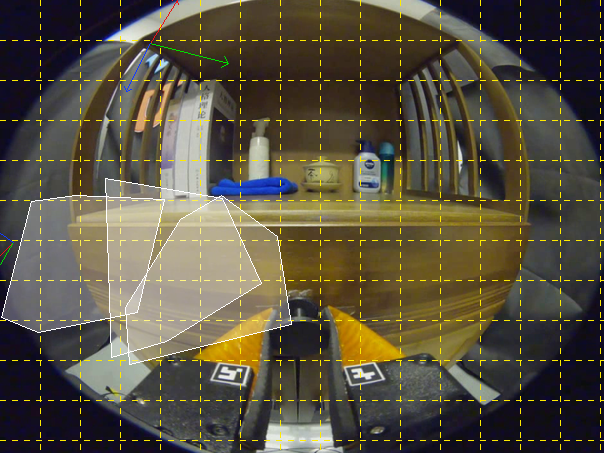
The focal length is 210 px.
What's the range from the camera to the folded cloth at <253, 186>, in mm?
Approximately 331 mm
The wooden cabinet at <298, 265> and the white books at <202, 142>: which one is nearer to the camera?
The wooden cabinet
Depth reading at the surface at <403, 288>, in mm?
Approximately 142 mm
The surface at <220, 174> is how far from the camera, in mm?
Approximately 382 mm
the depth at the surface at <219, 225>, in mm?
Approximately 130 mm
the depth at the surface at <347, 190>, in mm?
Approximately 468 mm
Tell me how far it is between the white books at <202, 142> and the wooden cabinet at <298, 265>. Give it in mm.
Approximately 302 mm
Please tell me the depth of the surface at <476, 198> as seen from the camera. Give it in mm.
Approximately 221 mm
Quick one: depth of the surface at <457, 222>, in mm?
Approximately 133 mm
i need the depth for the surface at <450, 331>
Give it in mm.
Approximately 156 mm
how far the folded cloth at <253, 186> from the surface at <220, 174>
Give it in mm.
Approximately 107 mm
